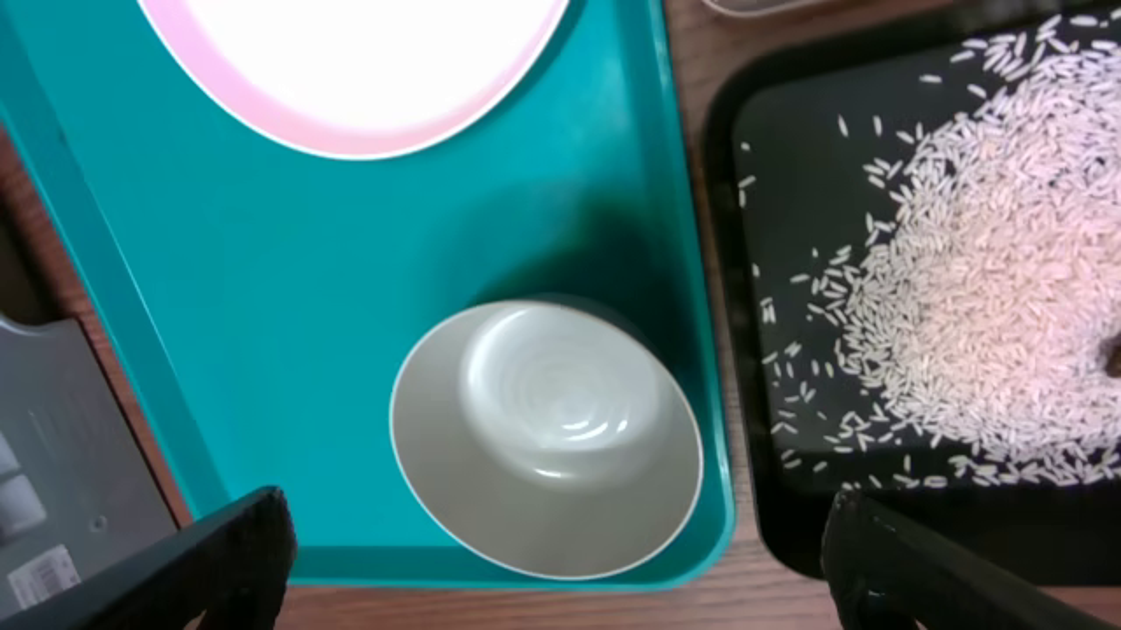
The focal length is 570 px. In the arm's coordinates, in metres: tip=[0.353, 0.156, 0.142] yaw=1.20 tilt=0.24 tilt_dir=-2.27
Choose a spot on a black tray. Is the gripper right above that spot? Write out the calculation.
Black tray: at (1041, 527)
Going straight down, the gripper lands at: (639, 278)
Offset right in the picture ≈ 0.162 m
Offset up in the picture ≈ -0.088 m
Picture right, in the arm's axes = (cos(yaw), sin(yaw)) = (cos(1.20), sin(1.20)) = (0.362, 0.932)
Picture up, in the arm's axes = (-sin(yaw), cos(yaw)) = (-0.932, 0.362)
Move = offset right × picture right + offset up × picture up = 0.162 × (0.362, 0.932) + (-0.088) × (-0.932, 0.362) = (0.141, 0.119) m
New position = tip + move = (0.353, 0.156) + (0.141, 0.119) = (0.494, 0.275) m
Distance to move = √(0.141² + 0.119²) = 0.185 m
Lined up (within 0.02 m)? 0.185 ≥ 0.02, so no
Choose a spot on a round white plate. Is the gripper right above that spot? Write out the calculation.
Round white plate: at (356, 77)
Going straight down, the gripper lands at: (639, 278)
Offset right in the picture ≈ -0.115 m
Offset up in the picture ≈ 0.075 m
Picture right, in the arm's axes = (cos(yaw), sin(yaw)) = (cos(1.20), sin(1.20)) = (0.362, 0.932)
Picture up, in the arm's axes = (-sin(yaw), cos(yaw)) = (-0.932, 0.362)
Move = offset right × picture right + offset up × picture up = -0.115 × (0.362, 0.932) + 0.075 × (-0.932, 0.362) = (-0.112, -0.080) m
New position = tip + move = (0.353, 0.156) + (-0.112, -0.080) = (0.241, 0.076) m
Distance to move = √((-0.112)² + (-0.080)²) = 0.138 m
Lined up (within 0.02 m)? 0.138 ≥ 0.02, so no
